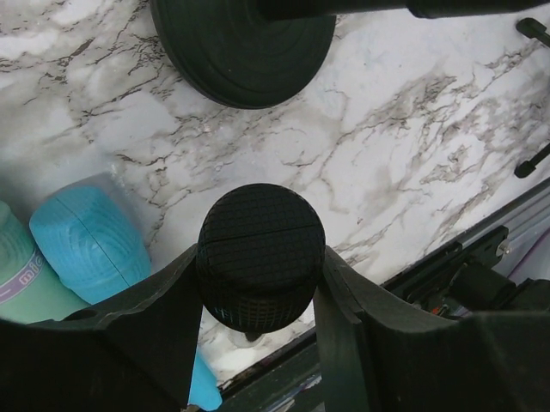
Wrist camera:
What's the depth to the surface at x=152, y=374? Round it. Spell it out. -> three inches
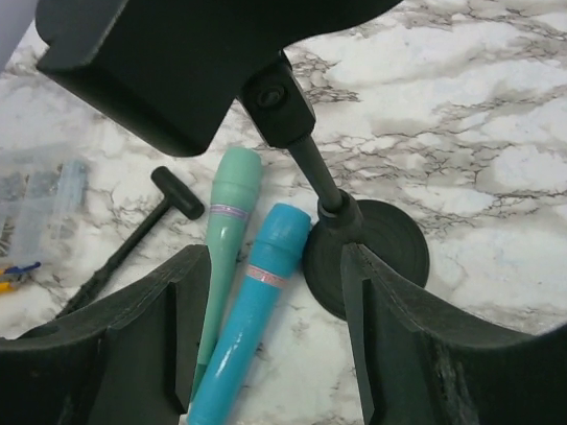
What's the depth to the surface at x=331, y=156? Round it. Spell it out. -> sixteen inches
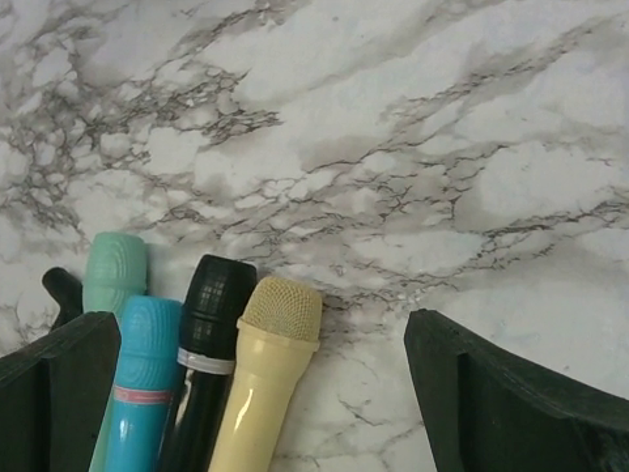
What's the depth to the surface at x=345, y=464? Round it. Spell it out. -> eleven inches
